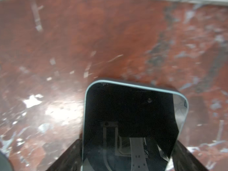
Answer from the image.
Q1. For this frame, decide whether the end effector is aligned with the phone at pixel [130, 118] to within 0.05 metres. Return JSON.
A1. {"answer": true}

